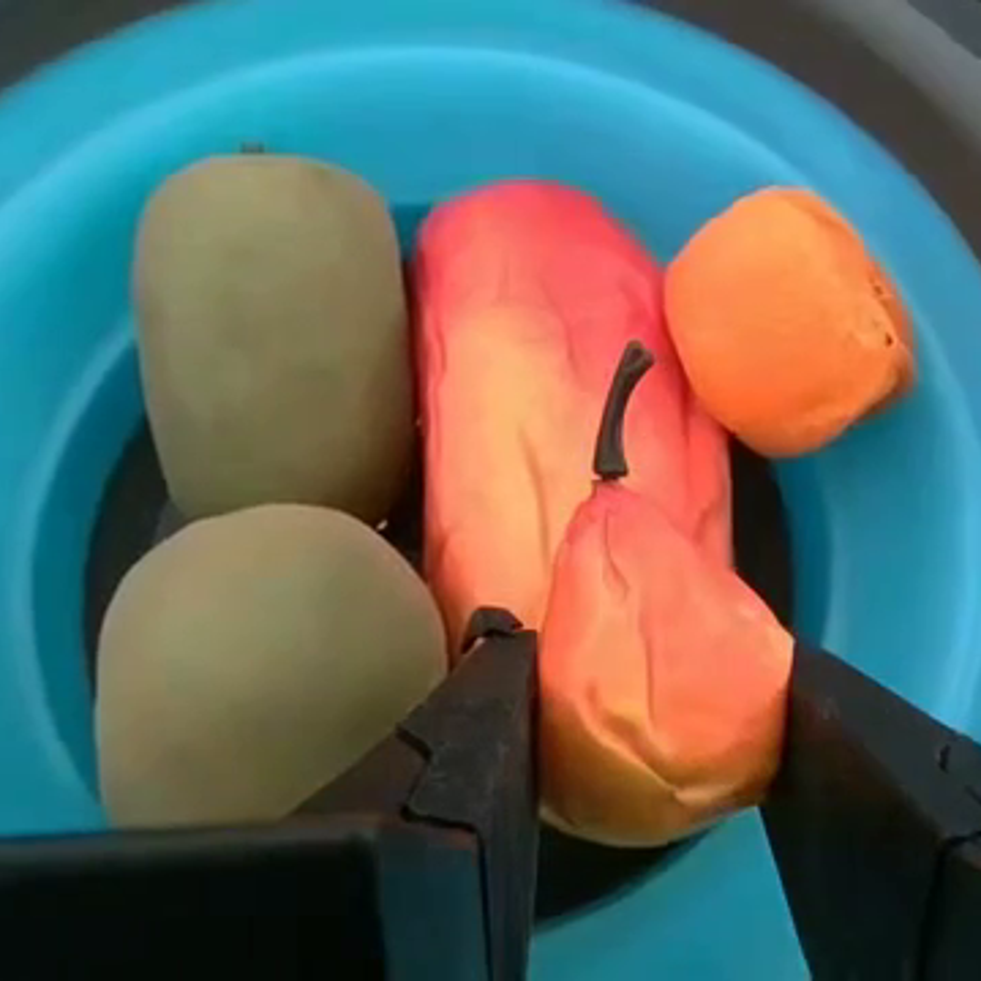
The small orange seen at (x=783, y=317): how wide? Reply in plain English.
The span of the small orange seen at (x=783, y=317) from edge to edge is 34mm.
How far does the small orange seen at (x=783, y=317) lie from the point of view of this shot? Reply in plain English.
The scene depth at the small orange seen at (x=783, y=317) is 131mm.
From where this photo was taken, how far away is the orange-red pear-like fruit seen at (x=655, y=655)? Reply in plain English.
Relative to the camera, the orange-red pear-like fruit seen at (x=655, y=655) sits at a depth of 86mm.
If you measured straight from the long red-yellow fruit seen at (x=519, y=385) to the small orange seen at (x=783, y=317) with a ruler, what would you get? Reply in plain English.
The distance of the long red-yellow fruit seen at (x=519, y=385) from the small orange seen at (x=783, y=317) is about 41mm.
